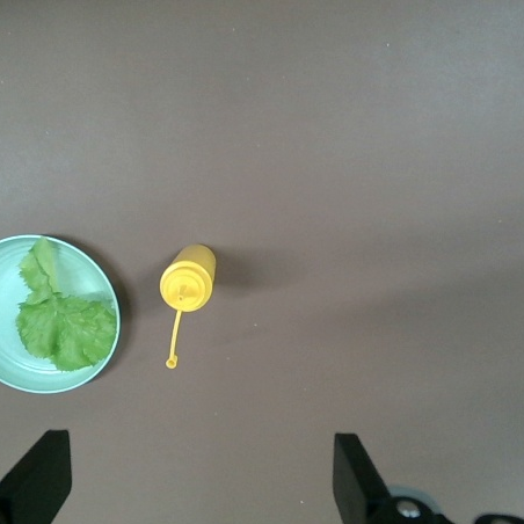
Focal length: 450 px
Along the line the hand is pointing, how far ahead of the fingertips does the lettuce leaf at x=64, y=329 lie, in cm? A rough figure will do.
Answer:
39 centimetres.
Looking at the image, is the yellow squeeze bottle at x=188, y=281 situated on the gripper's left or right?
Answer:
Left.
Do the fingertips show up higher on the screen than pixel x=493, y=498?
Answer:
Yes.
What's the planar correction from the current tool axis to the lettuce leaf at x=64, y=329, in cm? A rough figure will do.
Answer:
Left by 20 centimetres / down by 5 centimetres.
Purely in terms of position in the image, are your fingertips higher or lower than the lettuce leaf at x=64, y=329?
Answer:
Lower.
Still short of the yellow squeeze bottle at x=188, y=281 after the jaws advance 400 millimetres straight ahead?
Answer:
No.
